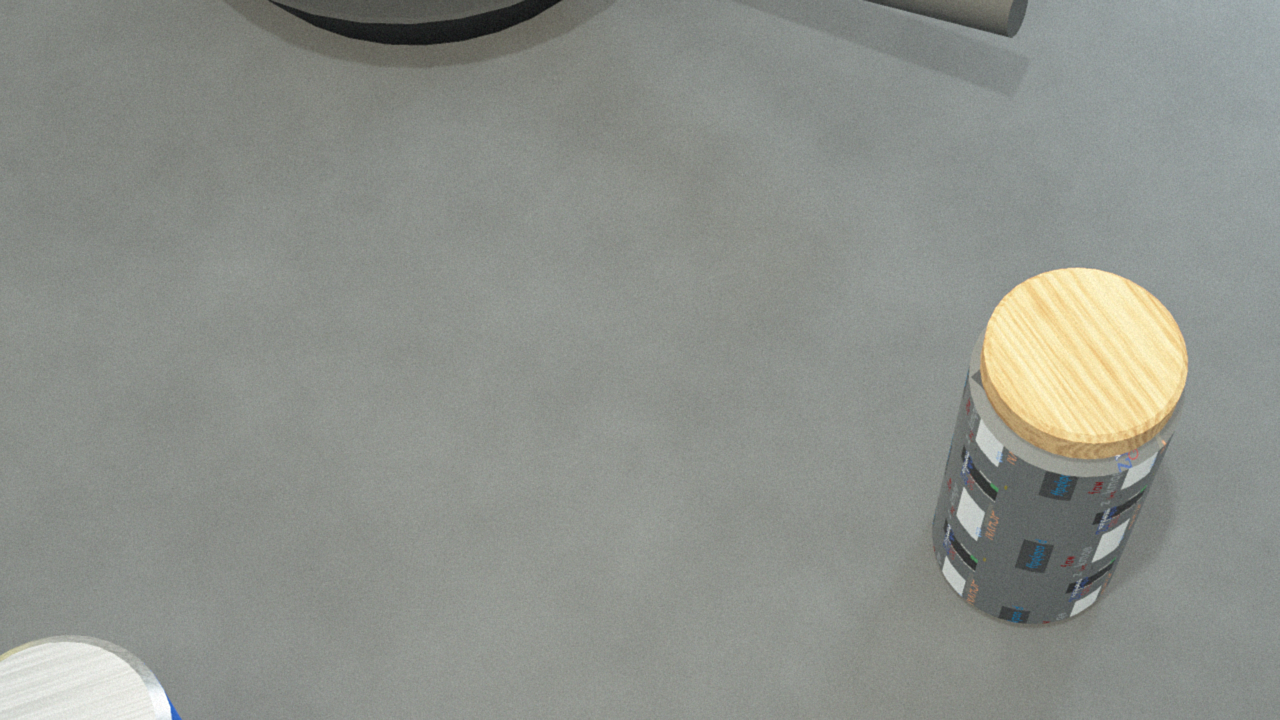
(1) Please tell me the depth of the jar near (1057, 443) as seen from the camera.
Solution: 0.662 m.
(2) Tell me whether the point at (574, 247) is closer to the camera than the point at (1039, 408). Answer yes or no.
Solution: No.
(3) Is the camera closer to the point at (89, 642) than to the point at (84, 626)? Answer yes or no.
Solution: Yes.
